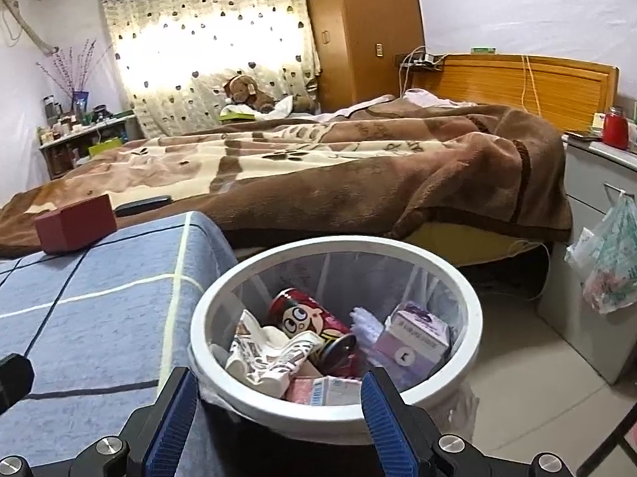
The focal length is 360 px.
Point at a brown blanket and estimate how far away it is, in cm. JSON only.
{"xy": [400, 166], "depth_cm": 74.7}
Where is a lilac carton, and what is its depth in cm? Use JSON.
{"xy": [416, 338], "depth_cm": 25.1}
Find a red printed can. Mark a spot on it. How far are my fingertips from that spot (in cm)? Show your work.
Where the fingertips would meet: pixel (277, 387), depth ≈ 12.9 cm
Red printed can: pixel (294, 312), depth ≈ 34.6 cm
Ahead = object depth - fingertip depth = 34.6 - 12.9 = 21.7 cm
Right of the fingertips ≈ 1.9 cm
Down from the fingertips ≈ -1.4 cm
Distance = √(ahead² + right² + down²) = √(21.7² + 1.9² + (-1.4)²) = 21.8 cm
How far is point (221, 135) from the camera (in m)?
1.525
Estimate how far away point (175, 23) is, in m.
2.054
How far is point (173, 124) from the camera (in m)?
2.443
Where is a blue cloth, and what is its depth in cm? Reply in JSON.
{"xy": [117, 325], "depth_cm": 30.5}
